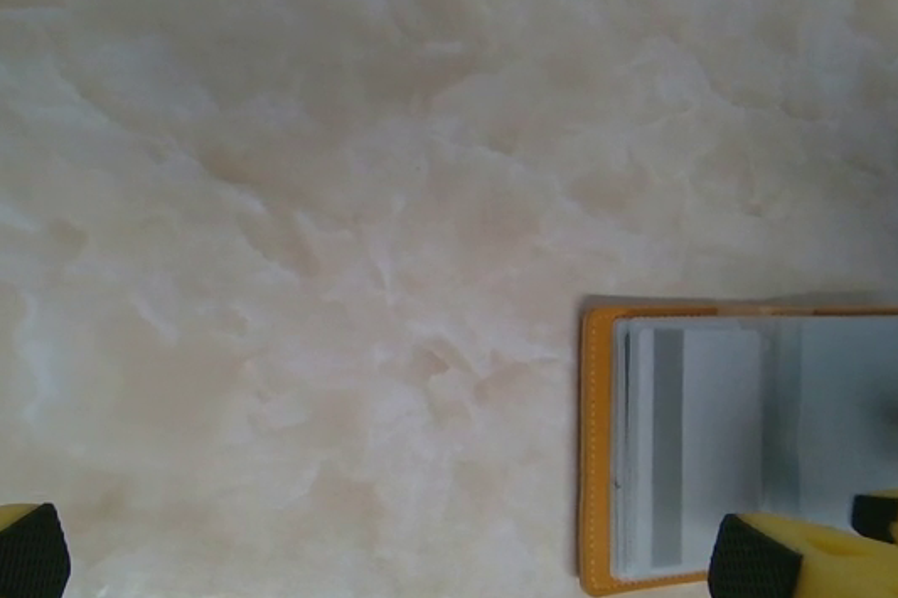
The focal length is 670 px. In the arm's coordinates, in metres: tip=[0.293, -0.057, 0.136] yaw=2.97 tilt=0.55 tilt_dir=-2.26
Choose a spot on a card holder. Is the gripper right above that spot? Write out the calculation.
Card holder: at (750, 447)
Spot straight below the gripper: (275, 411)
Error right in the image ~ 0.176 m
Error up in the image ~ -0.018 m
Image right, in the arm's axes = (cos(yaw), sin(yaw)) = (cos(2.97), sin(2.97)) = (-0.985, 0.171)
Image up, in the arm's axes = (-sin(yaw), cos(yaw)) = (-0.171, -0.985)
Move = error right * image right + error up * image up = 0.176 * (-0.985, 0.171) + (-0.018) * (-0.171, -0.985) = (-0.170, 0.048) m
Goal = tip + move = (0.293, -0.057) + (-0.170, 0.048) = (0.123, -0.009) m
Distance to move = sqrt((-0.170)**2 + 0.048**2) = 0.177 m
Lined up (within 0.02 m)? 0.177 >= 0.02, so no
